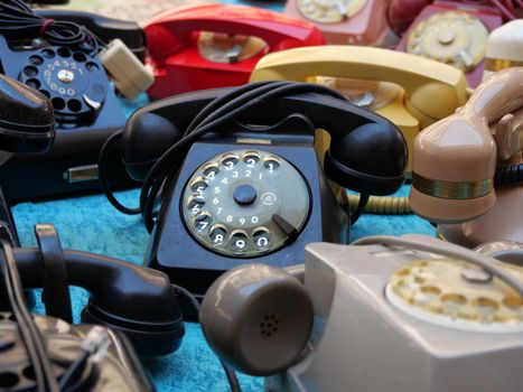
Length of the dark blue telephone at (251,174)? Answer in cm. Maybe 23.8 centimetres.
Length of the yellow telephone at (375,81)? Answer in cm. Maybe 20.9 centimetres.
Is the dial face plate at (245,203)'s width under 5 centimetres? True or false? false
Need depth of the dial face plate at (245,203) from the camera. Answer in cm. 91.5 centimetres, roughly.
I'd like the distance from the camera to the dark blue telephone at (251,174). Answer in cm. Roughly 93.6 centimetres.
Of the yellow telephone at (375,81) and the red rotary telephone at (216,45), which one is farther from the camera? The red rotary telephone is the farther one.
